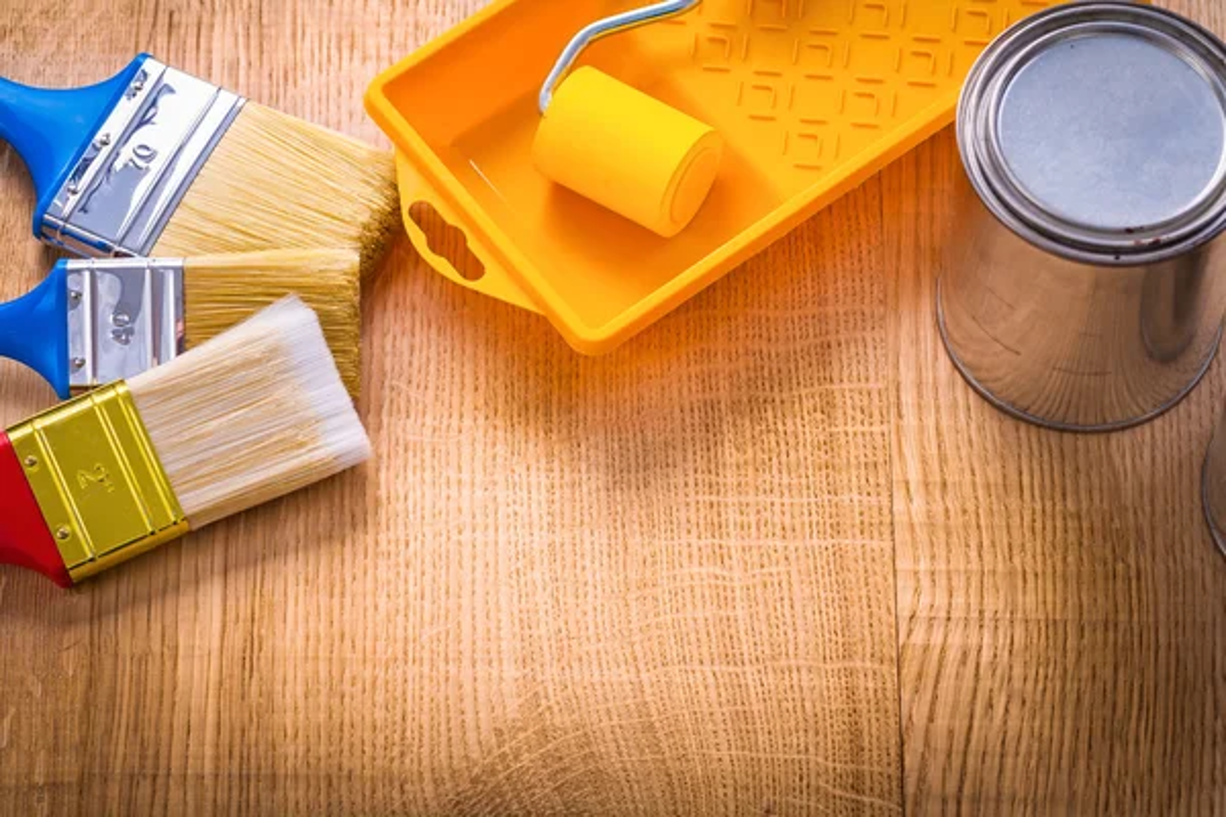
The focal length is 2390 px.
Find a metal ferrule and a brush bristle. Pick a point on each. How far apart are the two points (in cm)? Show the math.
Metal ferrule: at (139, 164), depth: about 76.3 cm
Brush bristle: at (287, 193), depth: about 76.4 cm
Gap across the image: about 4.8 cm
Depth gap = 76.4 - 76.3 = 0.1 cm
Straight-line distance = sqrt(gap across the image^2 + depth gap^2) = sqrt(4.8^2 + 0.1^2) = 4.8 cm
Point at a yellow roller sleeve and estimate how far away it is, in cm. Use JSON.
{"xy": [628, 152], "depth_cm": 74.6}
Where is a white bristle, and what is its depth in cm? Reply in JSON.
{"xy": [250, 415], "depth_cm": 73.9}
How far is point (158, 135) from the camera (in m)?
0.767
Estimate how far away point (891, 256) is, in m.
0.776
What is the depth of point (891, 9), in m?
0.783
